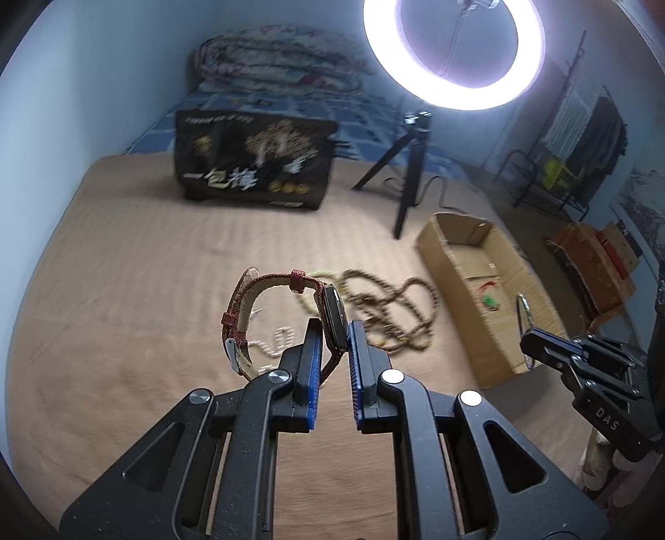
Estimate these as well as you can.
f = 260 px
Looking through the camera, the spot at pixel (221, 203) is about 36 centimeters away.
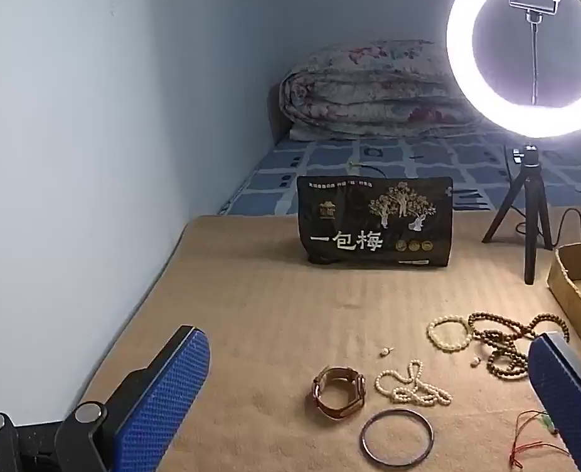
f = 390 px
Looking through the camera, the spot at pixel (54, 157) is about 41 centimeters away.
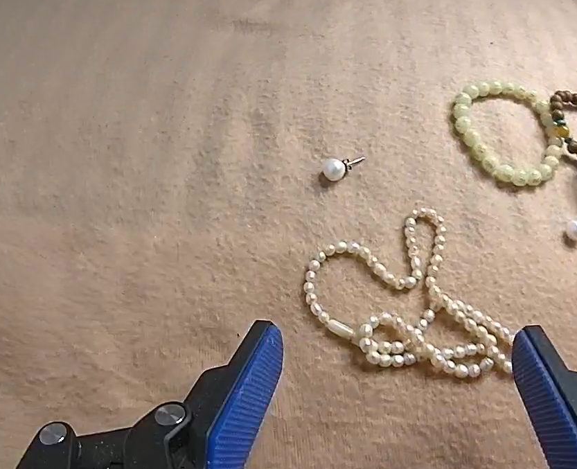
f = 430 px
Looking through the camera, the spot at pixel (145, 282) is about 15 centimeters away.
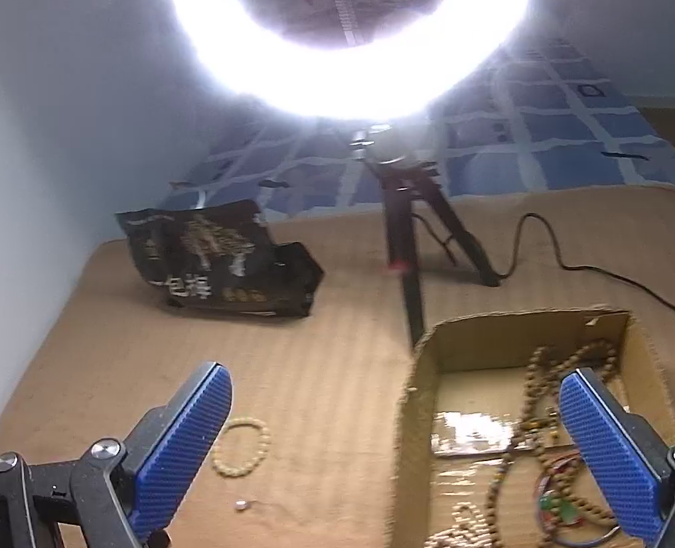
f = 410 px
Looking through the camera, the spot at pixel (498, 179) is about 54 centimeters away.
